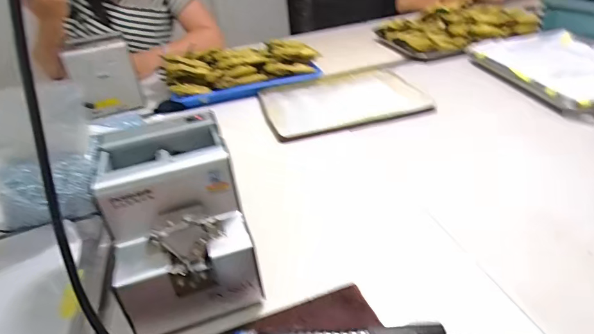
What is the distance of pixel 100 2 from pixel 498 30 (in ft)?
3.43

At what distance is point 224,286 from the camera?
1.222 feet

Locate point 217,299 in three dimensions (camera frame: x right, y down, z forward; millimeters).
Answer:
(-76, 127, 379)

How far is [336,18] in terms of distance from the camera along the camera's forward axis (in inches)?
82.65

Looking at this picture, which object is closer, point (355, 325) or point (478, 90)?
point (355, 325)

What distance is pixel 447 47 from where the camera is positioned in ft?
2.98

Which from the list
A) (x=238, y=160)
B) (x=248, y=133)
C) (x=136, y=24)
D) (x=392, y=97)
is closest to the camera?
(x=238, y=160)

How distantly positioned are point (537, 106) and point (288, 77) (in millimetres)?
480

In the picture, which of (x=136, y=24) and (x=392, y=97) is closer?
(x=392, y=97)

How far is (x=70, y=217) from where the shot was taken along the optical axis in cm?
51.4

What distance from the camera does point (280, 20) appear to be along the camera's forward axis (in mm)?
2353

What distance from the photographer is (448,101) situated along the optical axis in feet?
2.39

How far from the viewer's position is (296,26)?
2479mm

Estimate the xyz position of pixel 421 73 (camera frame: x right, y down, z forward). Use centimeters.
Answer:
(26.8, -20.1, 85.2)

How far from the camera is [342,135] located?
0.69 meters

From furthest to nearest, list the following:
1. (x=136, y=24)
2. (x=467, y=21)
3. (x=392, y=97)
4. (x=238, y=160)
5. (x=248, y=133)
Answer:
(x=136, y=24)
(x=467, y=21)
(x=392, y=97)
(x=248, y=133)
(x=238, y=160)

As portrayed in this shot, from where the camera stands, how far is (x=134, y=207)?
1.212 feet

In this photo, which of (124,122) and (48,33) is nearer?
(124,122)

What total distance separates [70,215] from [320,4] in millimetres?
1839

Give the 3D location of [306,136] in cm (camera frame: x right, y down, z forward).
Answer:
(1.6, -5.4, 69.6)

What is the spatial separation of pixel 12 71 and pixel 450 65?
97.3cm

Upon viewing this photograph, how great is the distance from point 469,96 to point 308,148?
0.32 m

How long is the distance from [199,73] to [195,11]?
15.40 inches
